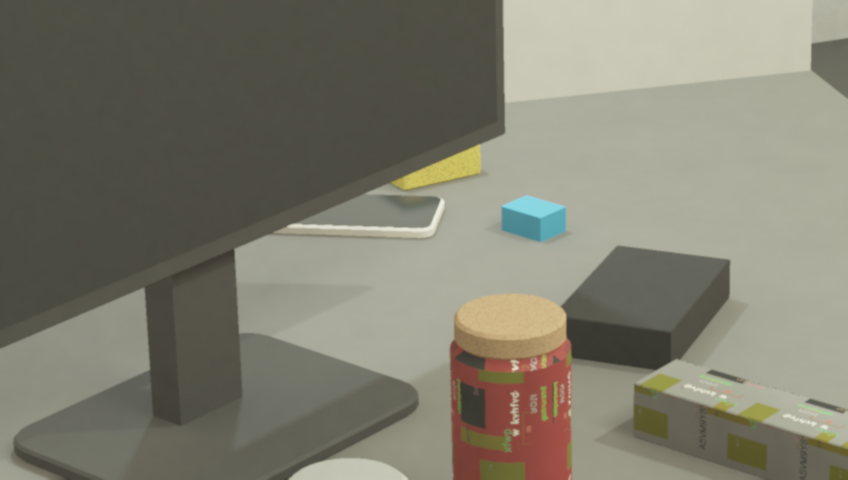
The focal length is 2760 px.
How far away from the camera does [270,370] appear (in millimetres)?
1794

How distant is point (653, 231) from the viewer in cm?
203.3

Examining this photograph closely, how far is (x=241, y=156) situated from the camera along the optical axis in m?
1.69

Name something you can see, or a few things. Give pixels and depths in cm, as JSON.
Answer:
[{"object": "jar", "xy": [511, 390], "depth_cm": 151.4}, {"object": "box", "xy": [645, 306], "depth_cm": 182.7}]

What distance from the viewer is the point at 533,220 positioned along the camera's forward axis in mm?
2016

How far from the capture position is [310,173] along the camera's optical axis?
174.4 cm

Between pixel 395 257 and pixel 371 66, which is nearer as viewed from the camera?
pixel 371 66

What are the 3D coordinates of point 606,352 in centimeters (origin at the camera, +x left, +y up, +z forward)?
(-12.0, -7.4, 181.2)

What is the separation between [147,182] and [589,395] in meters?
0.33

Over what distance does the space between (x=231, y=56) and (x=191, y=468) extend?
9.81 inches

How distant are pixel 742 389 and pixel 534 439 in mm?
206

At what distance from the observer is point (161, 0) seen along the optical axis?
1608 millimetres

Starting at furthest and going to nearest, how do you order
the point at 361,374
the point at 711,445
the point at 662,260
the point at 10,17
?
1. the point at 662,260
2. the point at 361,374
3. the point at 711,445
4. the point at 10,17

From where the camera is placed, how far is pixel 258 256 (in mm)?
2006

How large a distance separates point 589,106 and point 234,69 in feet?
2.23

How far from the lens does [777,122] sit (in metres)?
2.25

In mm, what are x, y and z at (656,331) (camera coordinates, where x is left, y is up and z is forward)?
(-151, -59, 1792)

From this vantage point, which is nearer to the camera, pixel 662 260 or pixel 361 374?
pixel 361 374
